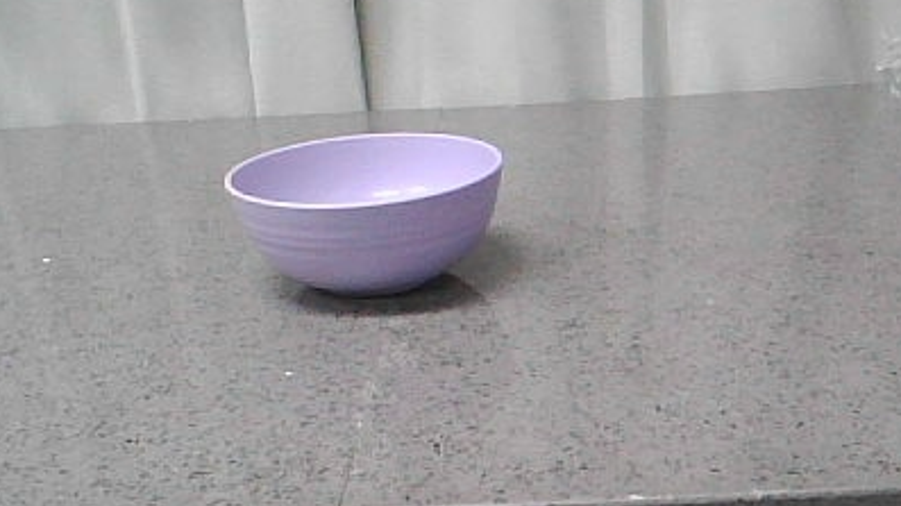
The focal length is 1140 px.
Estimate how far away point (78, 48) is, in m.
0.952
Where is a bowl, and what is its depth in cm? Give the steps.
Position in the image: (348, 212)
Endpoints: (237, 213), (491, 213)
Apparent span = 491 - 237 = 254 px
True span ≈ 11.5 cm
Depth = focal length · true span / apparent span = 1140 · 11.5 / 254 = 51.6 cm
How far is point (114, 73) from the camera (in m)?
0.964
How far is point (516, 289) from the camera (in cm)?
54.8
